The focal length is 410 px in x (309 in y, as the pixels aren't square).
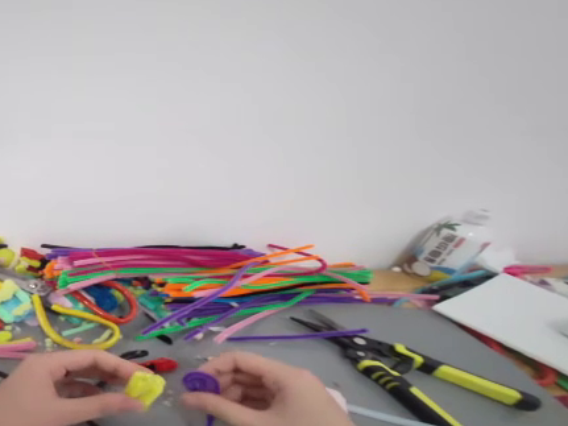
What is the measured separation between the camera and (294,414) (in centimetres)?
26.9

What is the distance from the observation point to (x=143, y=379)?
0.247m

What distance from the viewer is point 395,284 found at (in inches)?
29.71

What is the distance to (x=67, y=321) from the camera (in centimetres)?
38.7

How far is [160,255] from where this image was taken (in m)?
0.465

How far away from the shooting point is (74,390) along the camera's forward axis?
0.280m

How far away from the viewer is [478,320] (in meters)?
0.638

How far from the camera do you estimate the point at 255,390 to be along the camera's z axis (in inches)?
12.43

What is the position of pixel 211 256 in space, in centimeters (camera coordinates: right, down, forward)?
(-7.8, 6.9, 52.1)

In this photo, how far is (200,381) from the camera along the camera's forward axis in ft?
0.948

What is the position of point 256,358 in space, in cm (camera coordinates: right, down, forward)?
(-1.5, 13.2, 29.9)
